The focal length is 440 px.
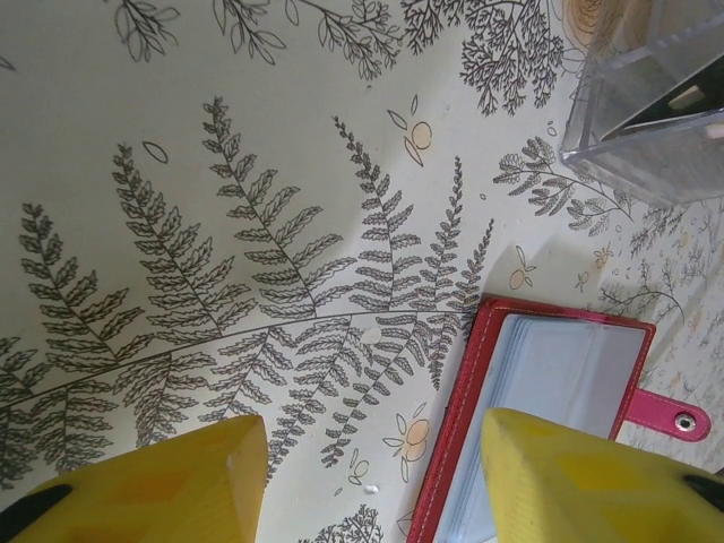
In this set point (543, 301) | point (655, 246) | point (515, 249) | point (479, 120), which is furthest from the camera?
point (655, 246)

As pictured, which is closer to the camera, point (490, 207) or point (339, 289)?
point (339, 289)

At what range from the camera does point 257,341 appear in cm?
10.8

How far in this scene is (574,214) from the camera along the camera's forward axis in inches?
7.00

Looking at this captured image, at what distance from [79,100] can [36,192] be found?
0.017m

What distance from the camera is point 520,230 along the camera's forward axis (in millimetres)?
159

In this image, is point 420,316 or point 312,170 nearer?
point 312,170

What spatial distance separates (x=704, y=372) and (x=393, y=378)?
363mm

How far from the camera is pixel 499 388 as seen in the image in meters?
0.159

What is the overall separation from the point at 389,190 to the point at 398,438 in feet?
0.277

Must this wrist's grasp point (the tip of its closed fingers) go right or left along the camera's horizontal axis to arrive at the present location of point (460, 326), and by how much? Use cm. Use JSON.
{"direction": "right", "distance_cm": 3.1}

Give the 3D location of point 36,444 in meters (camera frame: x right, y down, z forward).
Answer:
(-0.064, 0.033, 0.085)

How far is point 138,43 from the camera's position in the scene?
7.7cm

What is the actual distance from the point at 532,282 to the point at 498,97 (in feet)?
0.241

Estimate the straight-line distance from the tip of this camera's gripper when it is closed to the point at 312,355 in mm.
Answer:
32

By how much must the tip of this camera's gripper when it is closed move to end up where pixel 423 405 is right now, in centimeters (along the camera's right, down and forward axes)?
(1.8, 1.2, 5.9)

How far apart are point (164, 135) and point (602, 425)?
9.86 inches

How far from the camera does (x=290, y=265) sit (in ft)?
0.352

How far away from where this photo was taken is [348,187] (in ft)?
0.365

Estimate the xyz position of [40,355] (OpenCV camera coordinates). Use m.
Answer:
(-0.061, 0.016, 0.081)

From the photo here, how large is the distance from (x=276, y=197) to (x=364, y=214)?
1.01 inches

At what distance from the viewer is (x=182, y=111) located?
3.32 inches

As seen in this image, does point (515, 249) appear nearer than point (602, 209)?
Yes

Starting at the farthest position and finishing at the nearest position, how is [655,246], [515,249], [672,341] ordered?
[672,341] → [655,246] → [515,249]

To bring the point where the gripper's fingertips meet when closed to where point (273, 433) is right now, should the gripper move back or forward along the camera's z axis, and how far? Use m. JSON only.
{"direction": "forward", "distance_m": 0.024}

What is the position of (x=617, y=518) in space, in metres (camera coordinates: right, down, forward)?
(0.033, 0.033, 0.058)

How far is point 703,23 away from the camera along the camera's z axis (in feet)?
0.439
